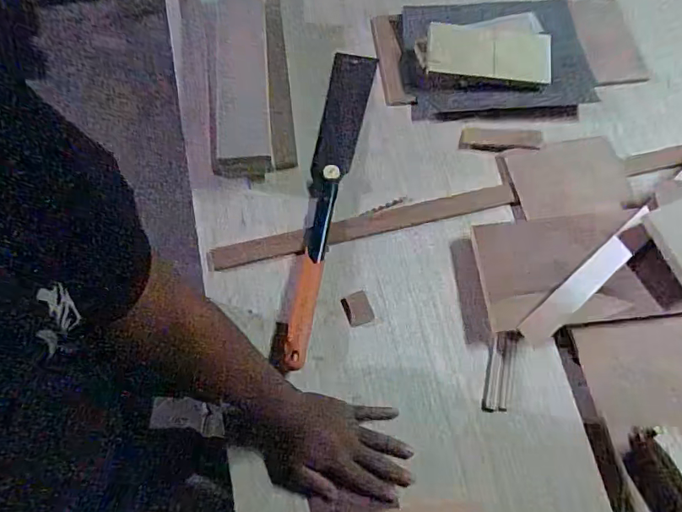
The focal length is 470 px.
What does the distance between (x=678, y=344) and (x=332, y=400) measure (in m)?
0.472

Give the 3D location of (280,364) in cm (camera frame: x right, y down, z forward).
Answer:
(-8.0, 14.4, 62.6)

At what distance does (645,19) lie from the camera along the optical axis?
1012 mm

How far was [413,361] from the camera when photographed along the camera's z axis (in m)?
0.651

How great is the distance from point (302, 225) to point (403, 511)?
0.410 m

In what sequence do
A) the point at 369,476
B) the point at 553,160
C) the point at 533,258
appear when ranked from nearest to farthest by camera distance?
the point at 369,476 < the point at 533,258 < the point at 553,160

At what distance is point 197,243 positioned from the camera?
0.710 meters

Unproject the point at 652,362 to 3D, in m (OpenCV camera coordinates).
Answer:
(0.419, 0.142, 0.636)

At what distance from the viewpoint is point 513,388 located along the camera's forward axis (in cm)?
64.6

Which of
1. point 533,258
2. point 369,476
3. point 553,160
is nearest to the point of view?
point 369,476

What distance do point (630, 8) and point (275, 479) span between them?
3.793 ft

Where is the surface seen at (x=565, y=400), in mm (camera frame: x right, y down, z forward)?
(305, 196, 643)

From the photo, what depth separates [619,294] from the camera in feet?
2.154

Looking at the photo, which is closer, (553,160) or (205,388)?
(205,388)

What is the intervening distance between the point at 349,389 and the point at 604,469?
1.138ft

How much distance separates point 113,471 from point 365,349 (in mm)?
343

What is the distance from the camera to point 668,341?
2.098ft

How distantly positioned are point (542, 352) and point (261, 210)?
45.6 cm

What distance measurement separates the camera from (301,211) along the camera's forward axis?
72.7cm

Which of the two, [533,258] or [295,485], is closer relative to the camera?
[295,485]

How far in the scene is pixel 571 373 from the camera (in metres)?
0.645

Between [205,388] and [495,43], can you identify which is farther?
[495,43]

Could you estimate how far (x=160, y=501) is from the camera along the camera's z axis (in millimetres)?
558
